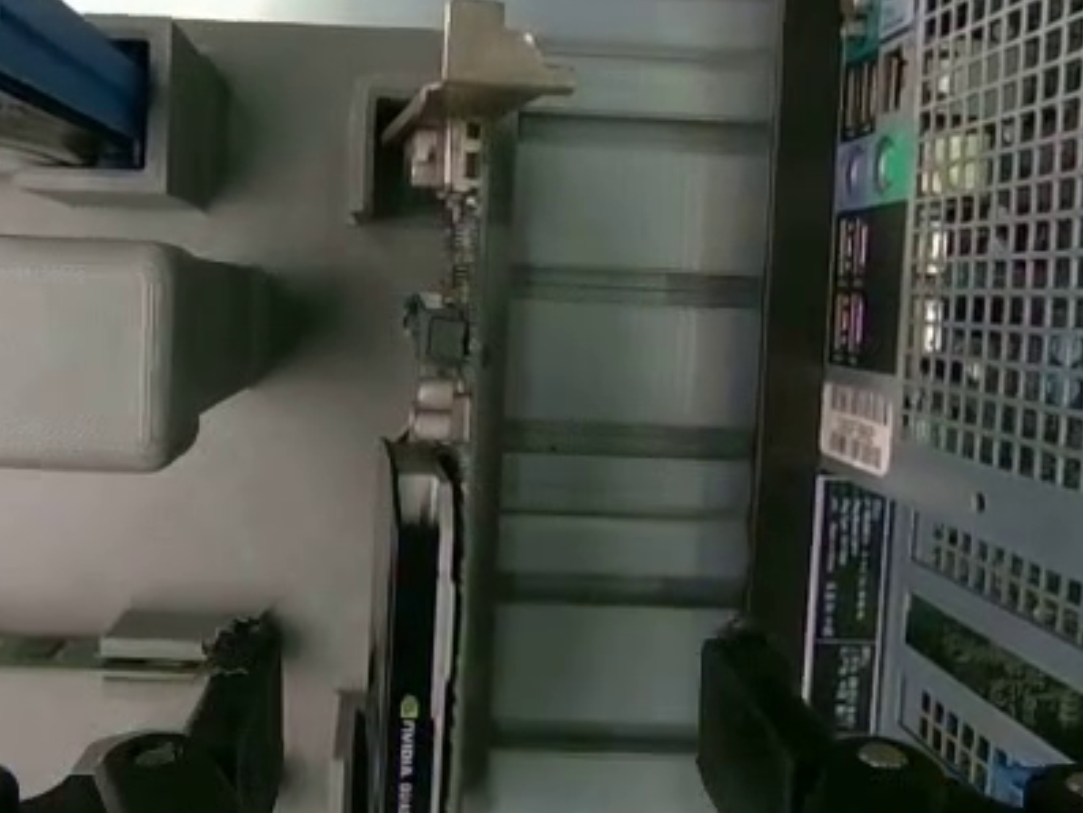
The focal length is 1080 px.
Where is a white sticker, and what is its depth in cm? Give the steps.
Pixel: (855, 416)
Edge pixels: (853, 468), (861, 389)
Size in pixels = sqrt((861 - 853)^2 + (468 - 389)^2) = 79 px
True size ≈ 1.8 cm
Distance = focal length * true size / size in pixels = 1080 * 1.8 / 79 = 24.6 cm
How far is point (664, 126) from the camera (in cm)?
27.6
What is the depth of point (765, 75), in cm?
27.5
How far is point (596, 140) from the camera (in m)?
0.277
